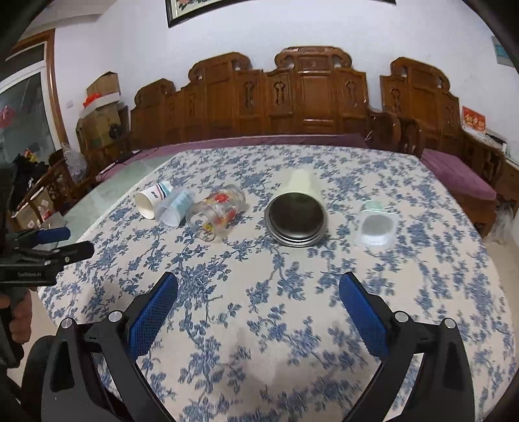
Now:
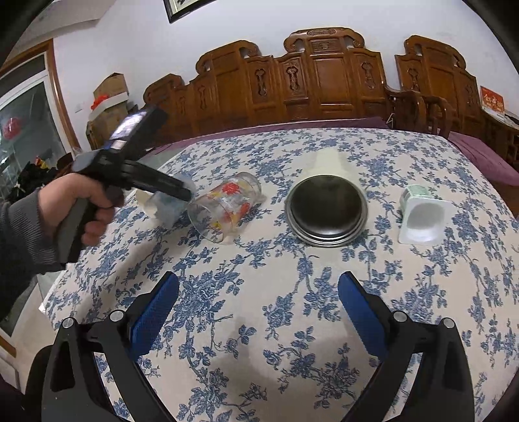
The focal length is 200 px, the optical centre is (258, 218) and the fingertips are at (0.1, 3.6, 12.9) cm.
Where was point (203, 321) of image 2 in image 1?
[199, 301]
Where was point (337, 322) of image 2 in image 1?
[302, 301]
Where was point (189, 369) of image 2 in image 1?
[188, 338]
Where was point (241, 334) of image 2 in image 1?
[229, 309]
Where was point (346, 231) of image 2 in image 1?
[311, 235]
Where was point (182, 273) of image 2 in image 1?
[180, 265]
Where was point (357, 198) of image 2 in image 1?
[320, 211]
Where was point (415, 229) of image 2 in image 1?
[369, 236]
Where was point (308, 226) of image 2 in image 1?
[282, 231]
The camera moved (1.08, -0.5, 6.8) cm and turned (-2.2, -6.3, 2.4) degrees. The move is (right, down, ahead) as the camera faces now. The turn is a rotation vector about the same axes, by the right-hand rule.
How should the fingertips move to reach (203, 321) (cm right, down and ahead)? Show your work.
In image 1: (199, 301)
Lens distortion: too large to triangulate
Depth by eye ≈ 18.4 cm
Right of the camera ≈ -5.7 cm
Down from the camera ≈ 10.7 cm
Offset = (right, down, depth) − fingertips = (-5.7, 10.7, 18.4) − (0.1, 3.6, 12.9) = (-5.8, 7.1, 5.5) cm
Between the fingers? no
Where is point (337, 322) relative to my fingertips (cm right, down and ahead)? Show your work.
In image 1: (302, 301)
Lens distortion: too large to triangulate
Depth by eye ≈ 15.4 cm
Right of the camera ≈ 7.2 cm
Down from the camera ≈ 9.5 cm
Offset = (right, down, depth) − fingertips = (7.2, 9.5, 15.4) − (0.1, 3.6, 12.9) = (7.1, 5.9, 2.5) cm
Between the fingers? no
